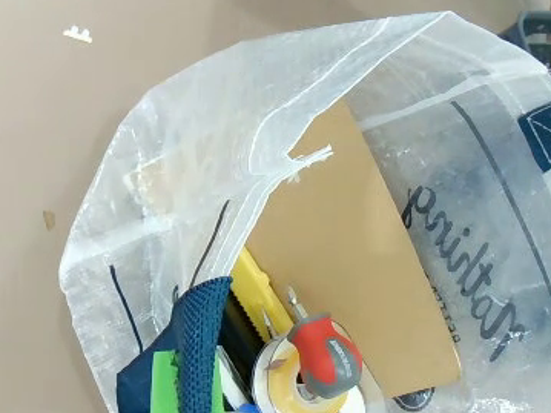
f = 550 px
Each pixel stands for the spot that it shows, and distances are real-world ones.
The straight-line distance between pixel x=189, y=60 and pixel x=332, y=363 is 259 millimeters.
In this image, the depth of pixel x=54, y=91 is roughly 360 millimeters.
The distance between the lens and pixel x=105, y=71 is 378 millimeters.
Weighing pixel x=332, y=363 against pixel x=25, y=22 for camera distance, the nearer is pixel x=332, y=363.
